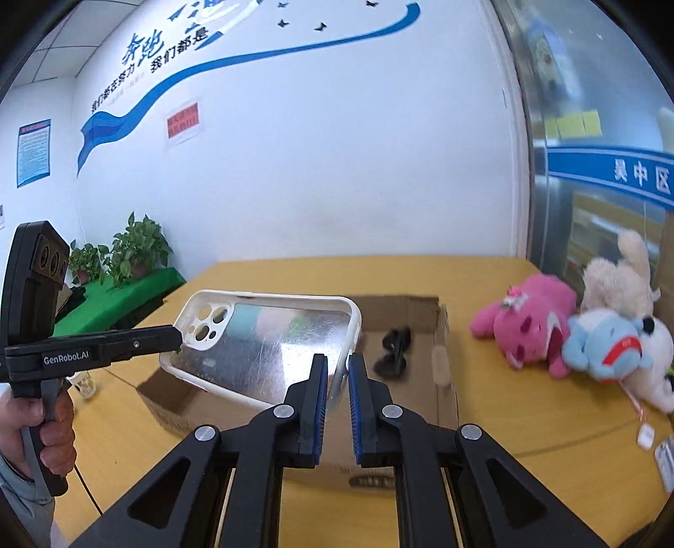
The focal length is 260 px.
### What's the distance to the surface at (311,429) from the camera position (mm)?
72 millimetres

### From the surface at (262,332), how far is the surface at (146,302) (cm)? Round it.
132 centimetres

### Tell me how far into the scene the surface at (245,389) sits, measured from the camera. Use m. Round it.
0.14 metres

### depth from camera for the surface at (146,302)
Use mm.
1093 millimetres

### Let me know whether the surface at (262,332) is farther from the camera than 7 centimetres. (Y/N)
Y

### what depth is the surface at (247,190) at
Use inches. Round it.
39 inches

